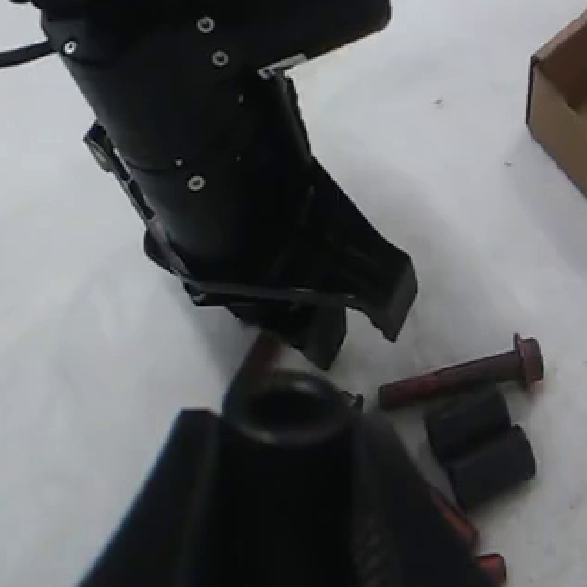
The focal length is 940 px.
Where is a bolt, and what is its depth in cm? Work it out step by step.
Location: (521, 363)
Edge pixels: (396, 382), (542, 357)
Size in the image = √((542 − 396)² + (382 − 357)²) = 148 px
Real size ≈ 5.7 cm
Depth = focal length × real size / size in the image = 940 × 5.7 / 148 = 36.2 cm
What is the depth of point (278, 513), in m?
0.103
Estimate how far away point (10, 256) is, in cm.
43.5
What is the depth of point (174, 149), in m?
0.288
